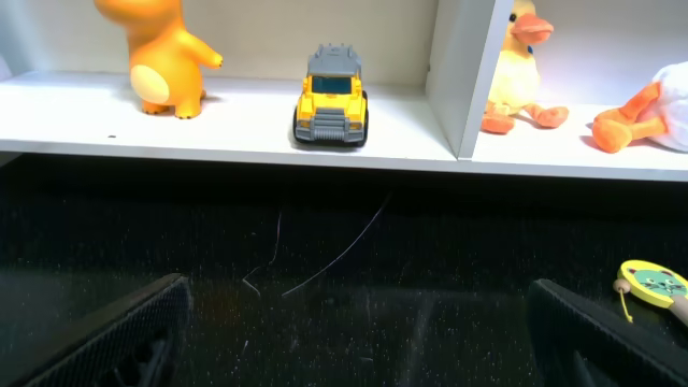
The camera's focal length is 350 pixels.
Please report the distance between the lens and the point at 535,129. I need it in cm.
About 35 centimeters.
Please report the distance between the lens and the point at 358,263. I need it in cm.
About 32 centimeters.
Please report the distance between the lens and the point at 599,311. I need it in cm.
About 7 centimeters.
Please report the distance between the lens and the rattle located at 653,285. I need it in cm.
About 28 centimeters.
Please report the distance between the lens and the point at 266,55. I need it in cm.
About 44 centimeters.
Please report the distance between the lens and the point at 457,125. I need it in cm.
About 30 centimeters.
